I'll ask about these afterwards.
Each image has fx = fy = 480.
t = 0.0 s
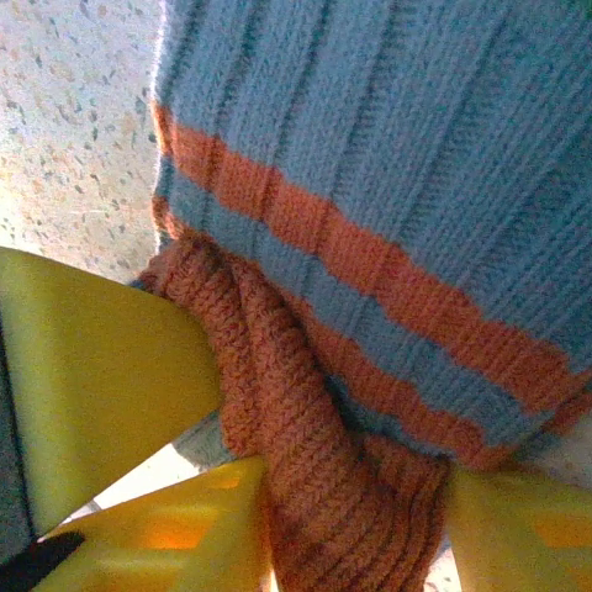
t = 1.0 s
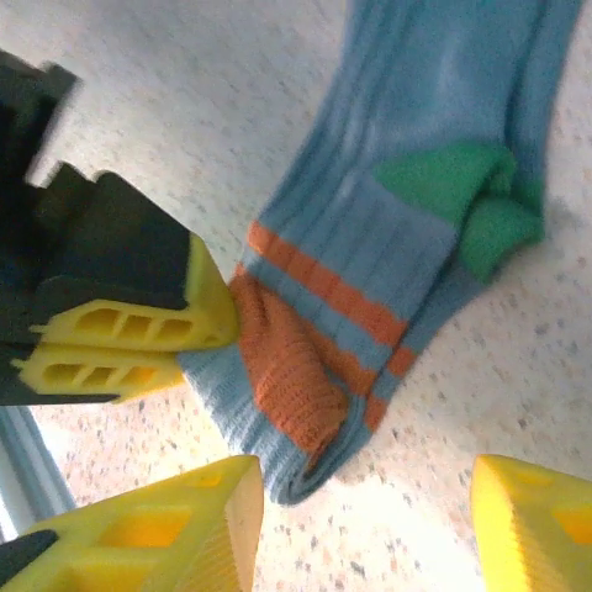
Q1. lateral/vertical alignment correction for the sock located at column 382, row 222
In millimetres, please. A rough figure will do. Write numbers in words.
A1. Six millimetres right, then twenty-three millimetres up

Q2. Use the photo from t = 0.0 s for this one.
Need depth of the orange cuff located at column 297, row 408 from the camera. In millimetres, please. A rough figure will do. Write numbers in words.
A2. Eighty millimetres

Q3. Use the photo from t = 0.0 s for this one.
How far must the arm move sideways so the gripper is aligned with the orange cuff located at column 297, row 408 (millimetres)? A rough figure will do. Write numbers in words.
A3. Twelve millimetres left

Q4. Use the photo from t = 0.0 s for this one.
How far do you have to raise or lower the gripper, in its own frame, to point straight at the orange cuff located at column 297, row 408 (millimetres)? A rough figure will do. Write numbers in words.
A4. Twenty-one millimetres up

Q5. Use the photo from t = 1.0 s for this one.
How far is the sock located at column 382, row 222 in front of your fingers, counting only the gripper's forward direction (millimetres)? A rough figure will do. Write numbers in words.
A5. Ninety-two millimetres

